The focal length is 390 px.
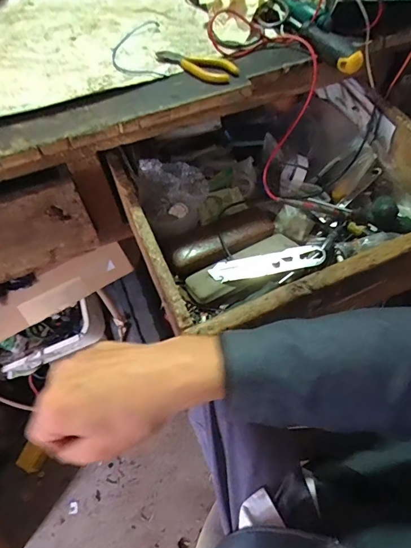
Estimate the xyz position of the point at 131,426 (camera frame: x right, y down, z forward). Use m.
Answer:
(-0.051, 0.106, 0.272)

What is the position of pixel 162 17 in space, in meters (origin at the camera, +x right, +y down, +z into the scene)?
(-0.059, -0.353, 0.539)

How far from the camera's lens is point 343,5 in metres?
0.47

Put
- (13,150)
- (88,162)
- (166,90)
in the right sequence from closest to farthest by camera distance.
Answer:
(13,150) → (166,90) → (88,162)

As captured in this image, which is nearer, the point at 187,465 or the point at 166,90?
the point at 166,90

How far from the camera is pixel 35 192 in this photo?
47.1 cm

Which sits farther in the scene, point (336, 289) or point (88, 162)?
point (88, 162)

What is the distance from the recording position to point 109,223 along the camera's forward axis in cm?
59.0

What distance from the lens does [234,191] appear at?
58.1 centimetres

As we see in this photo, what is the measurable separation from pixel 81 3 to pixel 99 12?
0.166 feet

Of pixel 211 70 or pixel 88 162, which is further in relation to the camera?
pixel 88 162

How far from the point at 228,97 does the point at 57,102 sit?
0.634ft

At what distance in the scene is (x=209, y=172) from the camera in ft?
1.86

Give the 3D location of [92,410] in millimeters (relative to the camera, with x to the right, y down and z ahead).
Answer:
(-78, 95, 271)

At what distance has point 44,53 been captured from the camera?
506 mm

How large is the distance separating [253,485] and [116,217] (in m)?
0.41

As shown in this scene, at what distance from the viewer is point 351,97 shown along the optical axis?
0.56 m

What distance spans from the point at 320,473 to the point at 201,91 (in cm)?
45.7

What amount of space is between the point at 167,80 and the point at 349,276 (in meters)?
0.31

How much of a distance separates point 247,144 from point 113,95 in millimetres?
222

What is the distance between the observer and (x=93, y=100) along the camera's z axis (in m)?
0.44

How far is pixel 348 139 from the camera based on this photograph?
22.54 inches

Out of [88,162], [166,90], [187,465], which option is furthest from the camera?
[187,465]
